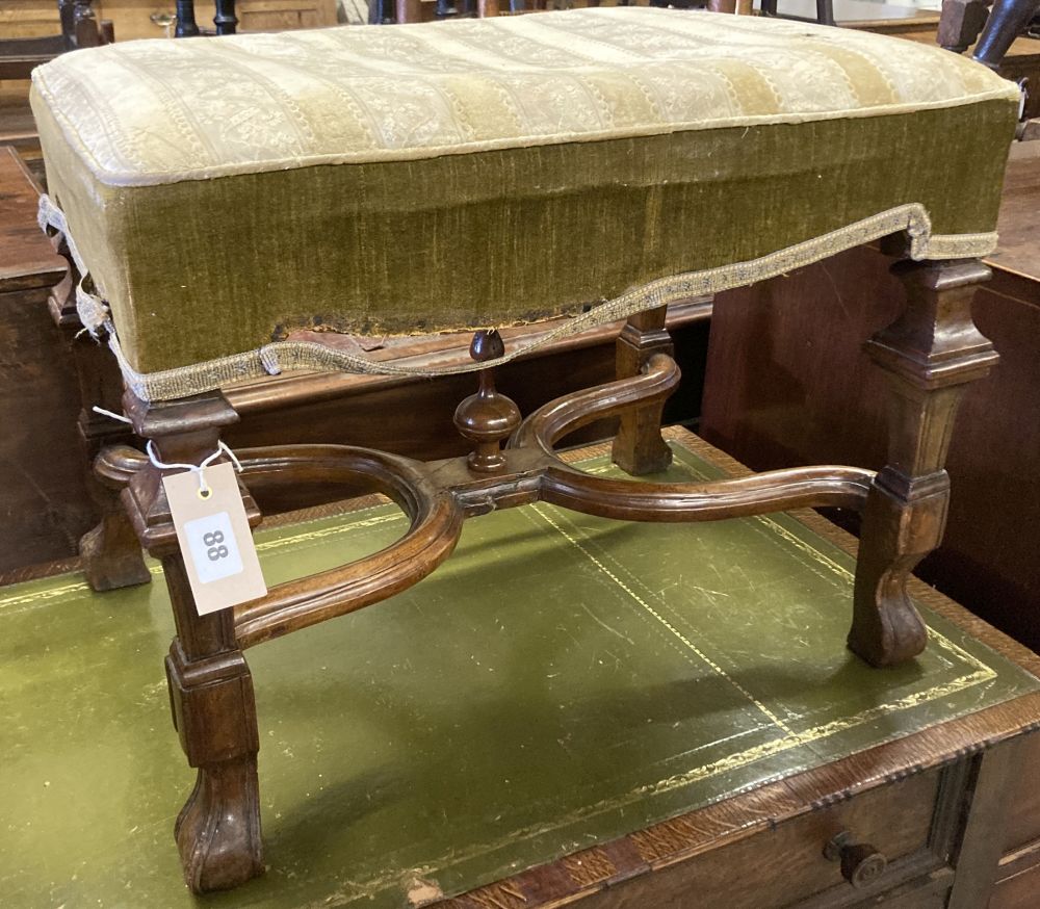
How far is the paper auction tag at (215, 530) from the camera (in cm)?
64.2
